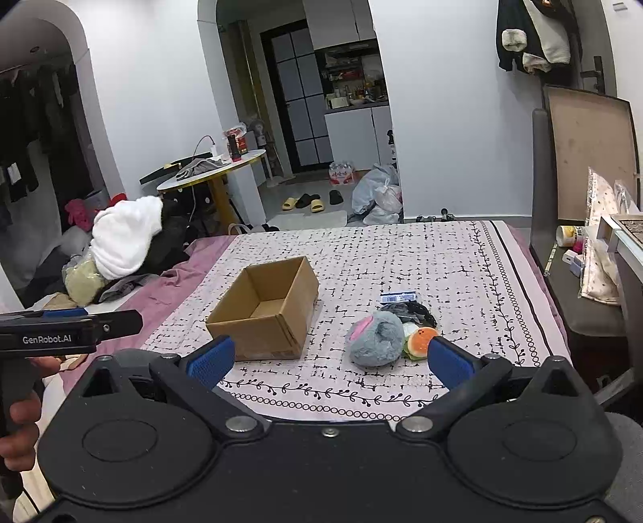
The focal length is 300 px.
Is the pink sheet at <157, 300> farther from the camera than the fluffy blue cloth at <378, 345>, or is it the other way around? pink sheet
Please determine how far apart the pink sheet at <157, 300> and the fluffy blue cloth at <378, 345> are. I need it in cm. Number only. 70.5
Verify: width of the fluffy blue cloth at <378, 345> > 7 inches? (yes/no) no
